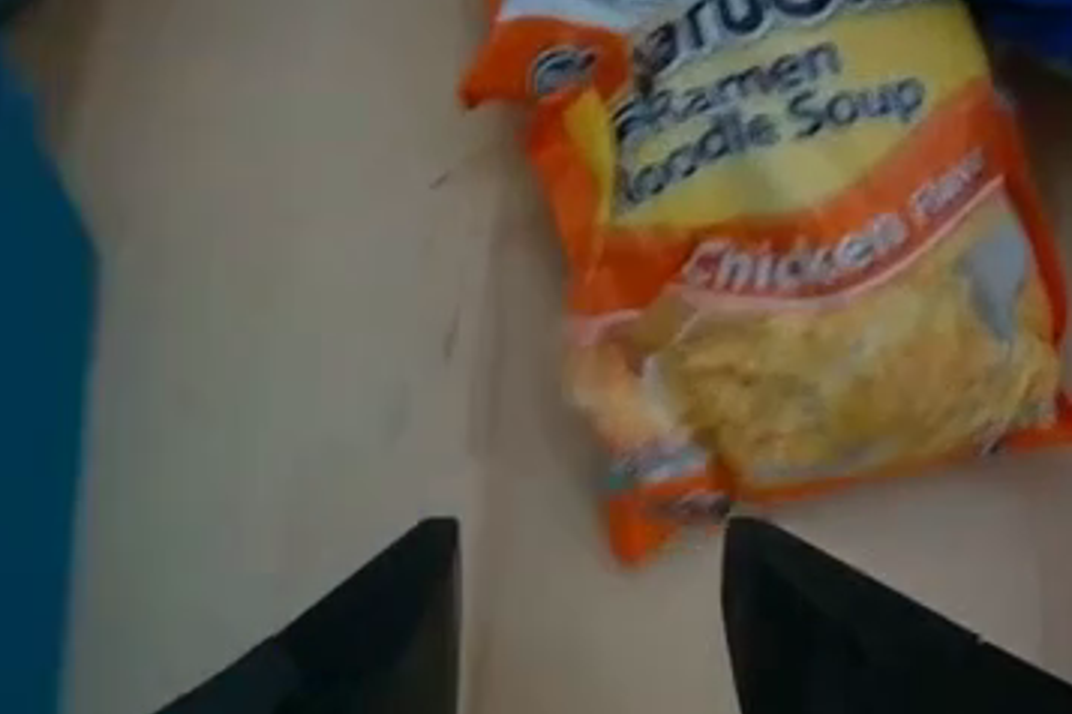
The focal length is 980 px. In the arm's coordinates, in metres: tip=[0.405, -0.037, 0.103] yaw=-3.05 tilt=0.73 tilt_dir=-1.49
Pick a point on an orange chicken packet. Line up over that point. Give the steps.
Orange chicken packet: pixel (800, 274)
Spot straight below the gripper: (566, 673)
Gap right in the image ≈ 0.042 m
Gap up in the image ≈ 0.066 m
Image right, in the arm's axes = (cos(yaw), sin(yaw)) = (cos(-3.05), sin(-3.05)) = (-0.996, -0.091)
Image up, in the arm's axes = (-sin(yaw), cos(yaw)) = (0.091, -0.996)
Move = gap right × image right + gap up × image up = 0.042 × (-0.996, -0.091) + 0.066 × (0.091, -0.996) = (-0.036, -0.070) m
Goal = tip + move = (0.405, -0.037) + (-0.036, -0.070) = (0.369, -0.107) m
Distance to move = √((-0.036)² + (-0.070)²) = 0.079 m
Lined up to begin with (within 0.02 m)? 0.079 ≥ 0.02, so no
